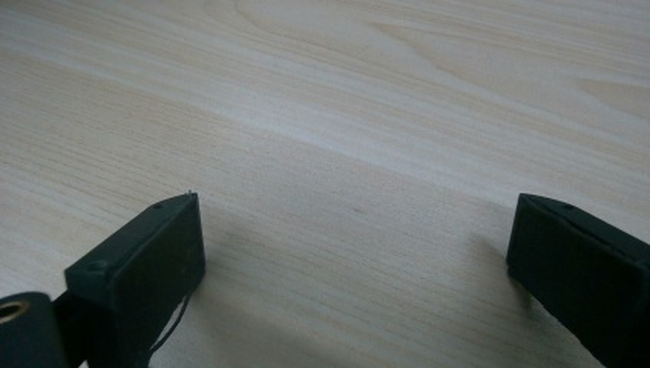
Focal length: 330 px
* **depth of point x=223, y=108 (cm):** 12.7
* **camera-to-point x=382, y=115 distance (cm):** 12.5
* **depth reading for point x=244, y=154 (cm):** 11.7
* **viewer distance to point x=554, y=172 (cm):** 11.3
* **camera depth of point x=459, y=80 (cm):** 13.3
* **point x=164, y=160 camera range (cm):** 11.6
